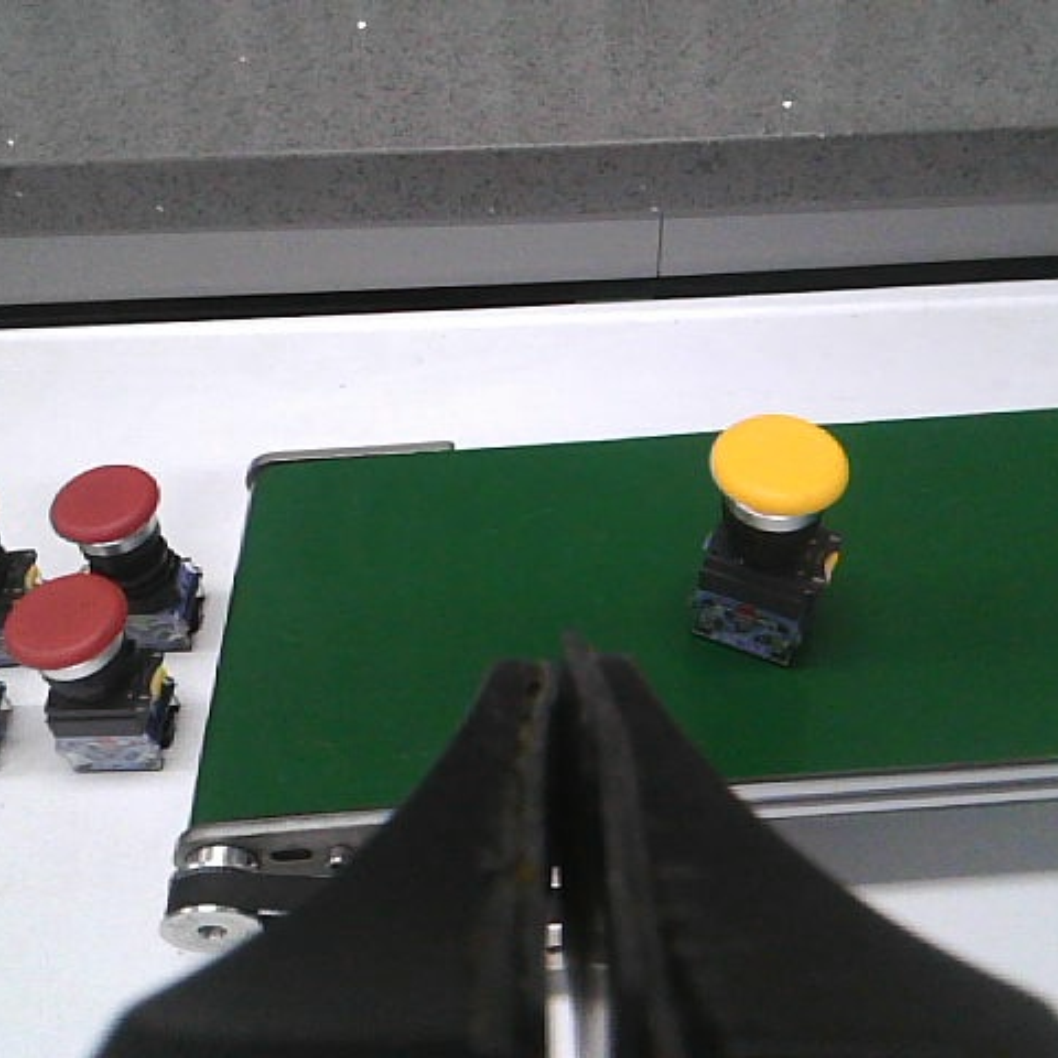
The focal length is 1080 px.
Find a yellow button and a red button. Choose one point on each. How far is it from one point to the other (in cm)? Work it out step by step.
Yellow button: pixel (779, 463), depth ≈ 30.5 cm
Red button: pixel (102, 505), depth ≈ 39.2 cm
Gap in the image plane ≈ 22.7 cm
Depth gap = 39.2 − 30.5 = 8.7 cm
Straight-line distance = √(gap in the image plane² + depth gap²) = √(22.7² + 8.7²) = 24.3 cm
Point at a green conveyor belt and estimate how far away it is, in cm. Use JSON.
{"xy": [1043, 596], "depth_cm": 36.1}
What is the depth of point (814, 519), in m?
0.309
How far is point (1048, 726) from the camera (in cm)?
32.7
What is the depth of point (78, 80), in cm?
59.1
